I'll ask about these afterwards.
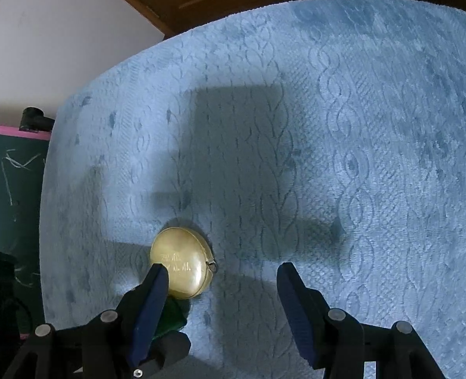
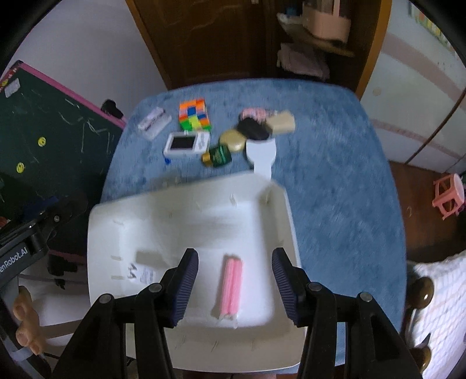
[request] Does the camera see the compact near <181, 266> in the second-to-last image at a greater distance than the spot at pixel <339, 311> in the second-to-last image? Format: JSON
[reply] {"answer": true}
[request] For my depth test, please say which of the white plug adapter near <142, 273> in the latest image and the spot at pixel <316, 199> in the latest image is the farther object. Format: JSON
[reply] {"answer": "spot at pixel <316, 199> in the latest image"}
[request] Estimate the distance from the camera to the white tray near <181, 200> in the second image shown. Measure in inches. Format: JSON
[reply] {"answer_in": 10}
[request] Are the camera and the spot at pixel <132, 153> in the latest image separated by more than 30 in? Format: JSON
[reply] {"answer": false}
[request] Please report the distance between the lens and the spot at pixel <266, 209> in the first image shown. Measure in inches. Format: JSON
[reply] {"answer_in": 6}
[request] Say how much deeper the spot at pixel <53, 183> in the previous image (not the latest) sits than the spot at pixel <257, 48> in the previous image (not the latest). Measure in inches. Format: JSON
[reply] {"answer_in": 5}
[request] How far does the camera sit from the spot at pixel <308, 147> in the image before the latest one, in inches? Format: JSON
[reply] {"answer_in": 6}
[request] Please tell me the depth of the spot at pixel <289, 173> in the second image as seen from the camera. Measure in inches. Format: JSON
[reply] {"answer_in": 12}
